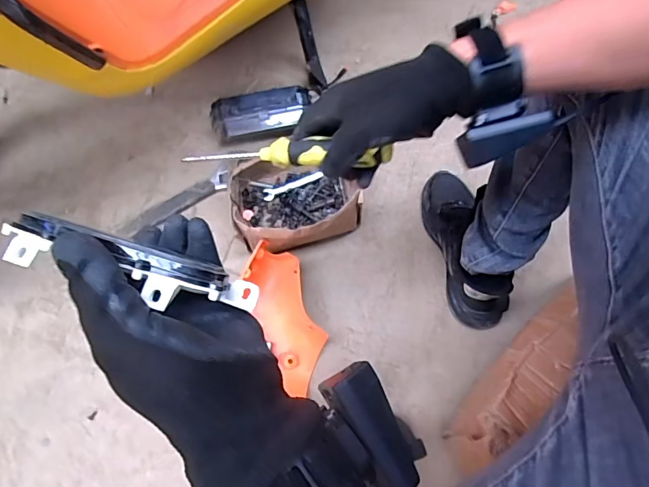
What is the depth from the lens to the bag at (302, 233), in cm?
72.9
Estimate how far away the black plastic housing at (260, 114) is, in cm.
79.2
